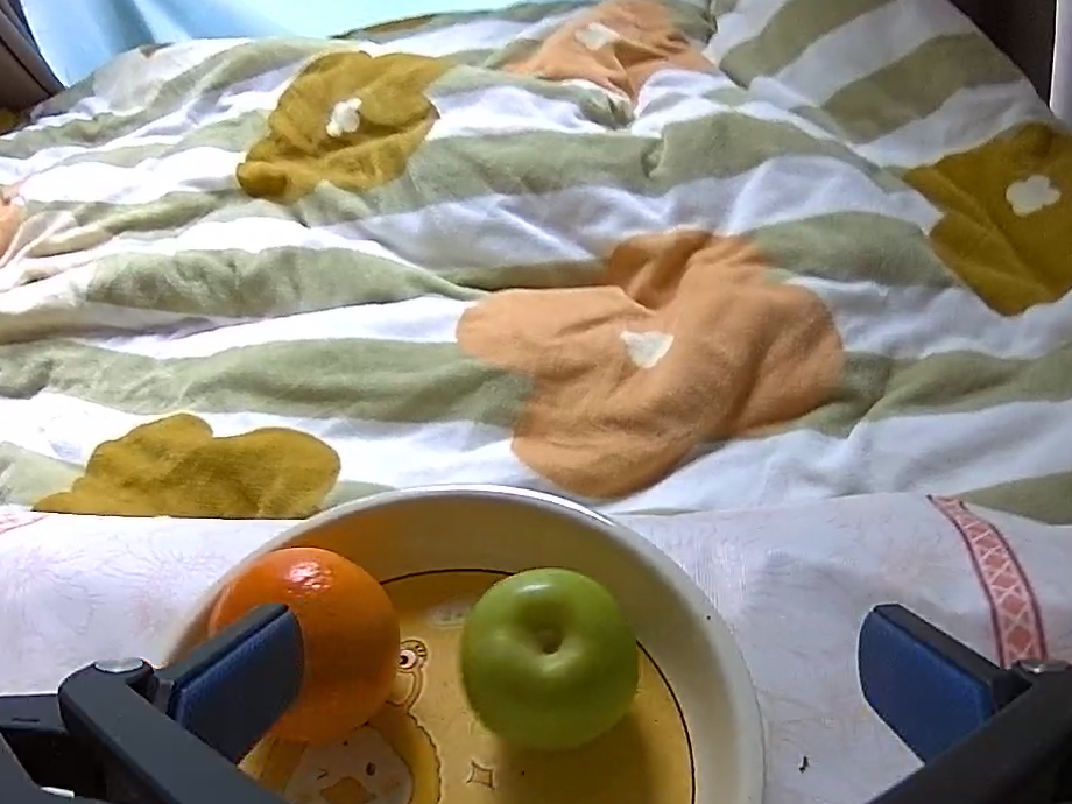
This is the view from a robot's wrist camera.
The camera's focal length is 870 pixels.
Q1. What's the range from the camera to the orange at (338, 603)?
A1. 25.3 centimetres.

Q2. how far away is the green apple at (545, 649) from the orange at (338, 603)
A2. 6.6 centimetres.

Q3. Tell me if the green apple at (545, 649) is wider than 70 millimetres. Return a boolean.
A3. False

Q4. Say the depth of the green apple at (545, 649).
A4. 23.6 centimetres.

